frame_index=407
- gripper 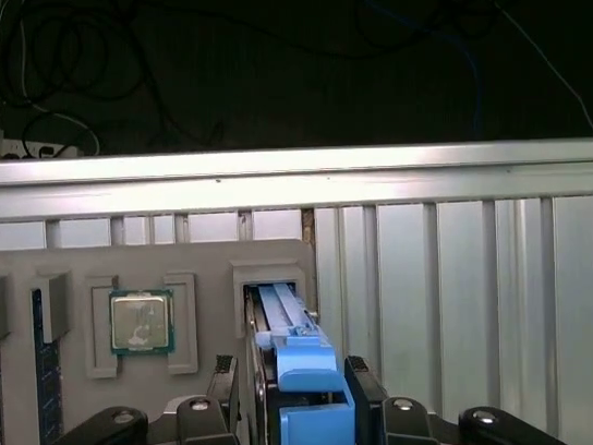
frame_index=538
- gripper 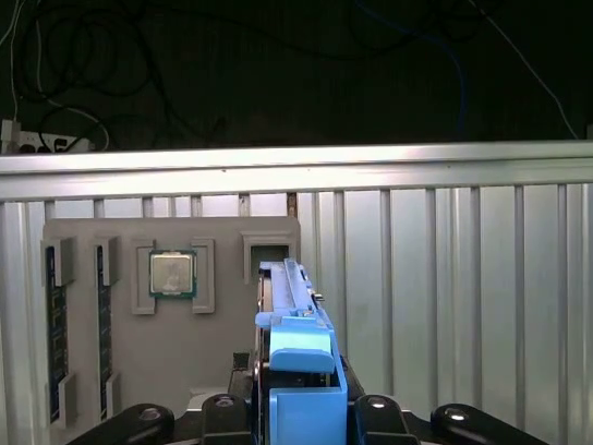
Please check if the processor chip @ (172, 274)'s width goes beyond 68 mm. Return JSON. {"value": false}
